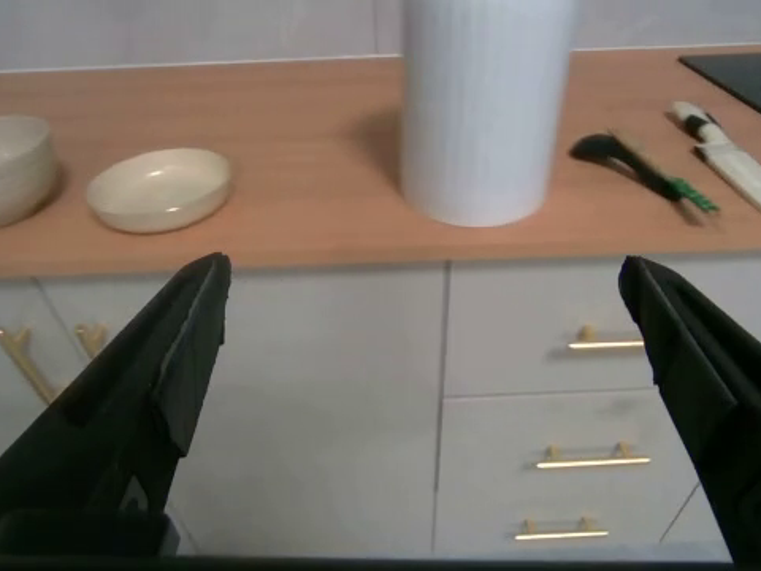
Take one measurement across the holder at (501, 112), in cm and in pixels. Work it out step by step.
Actual span ≈ 12.8 cm
Opposite edges: (403, 112), (559, 113)
Span in pixels = √((559 − 403)² + (113 − 112)²) = 156 px
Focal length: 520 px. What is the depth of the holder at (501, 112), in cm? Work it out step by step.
Distance from the camera = focal length × actual span / span in pixels = 520 × 12.8 / 156 = 42.7 cm
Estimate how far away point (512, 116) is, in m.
0.40
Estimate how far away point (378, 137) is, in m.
0.61
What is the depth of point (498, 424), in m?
0.65
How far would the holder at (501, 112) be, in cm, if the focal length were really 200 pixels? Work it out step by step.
Distance from the camera = focal length × actual span / span in pixels = 200 × 12.8 / 156 = 16.4 cm
